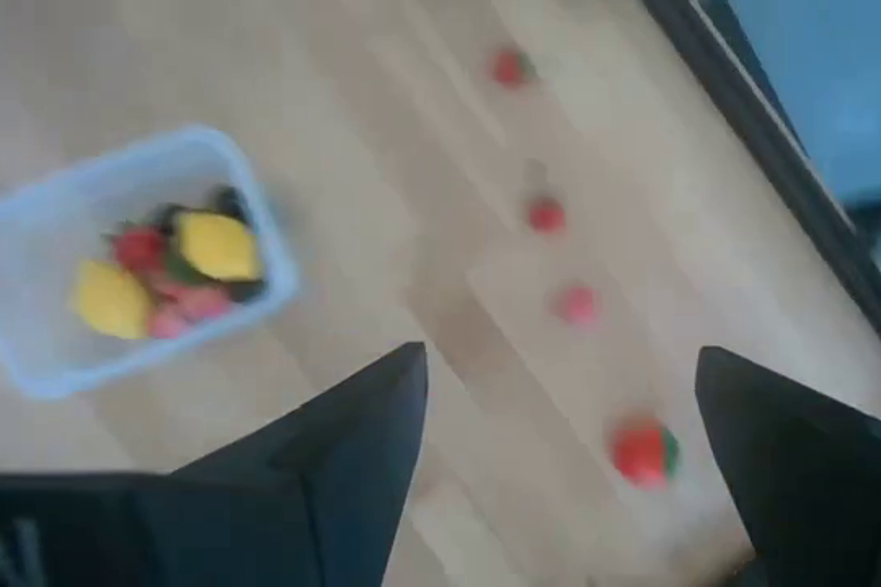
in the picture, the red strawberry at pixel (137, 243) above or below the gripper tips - above
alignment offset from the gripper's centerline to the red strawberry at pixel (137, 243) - 0.286m left, 0.043m down
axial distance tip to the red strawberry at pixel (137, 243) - 0.274m
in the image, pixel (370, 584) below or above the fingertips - below
